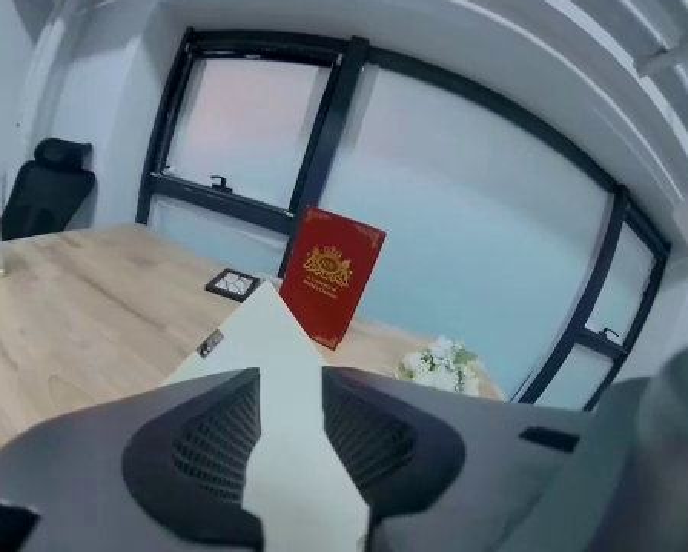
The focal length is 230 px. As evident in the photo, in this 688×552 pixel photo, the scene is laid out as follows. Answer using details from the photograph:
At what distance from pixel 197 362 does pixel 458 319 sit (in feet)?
4.122

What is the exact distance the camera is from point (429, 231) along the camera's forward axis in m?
1.061

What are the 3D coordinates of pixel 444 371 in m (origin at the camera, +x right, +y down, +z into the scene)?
(0.217, 0.201, 0.477)

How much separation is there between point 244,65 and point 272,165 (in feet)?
1.838

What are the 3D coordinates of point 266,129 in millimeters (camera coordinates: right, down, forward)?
(-337, -681, 910)

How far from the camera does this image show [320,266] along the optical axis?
0.478 metres

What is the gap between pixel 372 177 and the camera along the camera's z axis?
99.6cm

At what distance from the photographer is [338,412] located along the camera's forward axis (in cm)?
10.3

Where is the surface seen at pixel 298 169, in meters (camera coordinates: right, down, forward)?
(-0.192, -0.479, 0.964)

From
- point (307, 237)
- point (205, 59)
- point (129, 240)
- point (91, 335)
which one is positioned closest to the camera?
point (91, 335)

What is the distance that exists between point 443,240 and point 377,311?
1.509 ft

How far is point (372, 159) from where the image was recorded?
38.32 inches

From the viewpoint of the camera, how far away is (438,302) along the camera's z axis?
115.7 centimetres

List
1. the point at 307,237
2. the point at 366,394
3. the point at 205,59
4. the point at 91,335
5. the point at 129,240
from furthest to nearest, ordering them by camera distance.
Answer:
the point at 205,59, the point at 129,240, the point at 307,237, the point at 91,335, the point at 366,394

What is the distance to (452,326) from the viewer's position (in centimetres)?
119.5

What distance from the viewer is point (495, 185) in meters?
0.999

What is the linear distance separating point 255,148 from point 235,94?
1.036 ft

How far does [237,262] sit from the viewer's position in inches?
42.39

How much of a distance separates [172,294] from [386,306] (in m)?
0.947

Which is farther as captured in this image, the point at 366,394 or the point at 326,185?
the point at 326,185

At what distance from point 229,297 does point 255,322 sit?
0.324 m

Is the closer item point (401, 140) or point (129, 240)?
point (129, 240)

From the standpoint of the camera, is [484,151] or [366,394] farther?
[484,151]
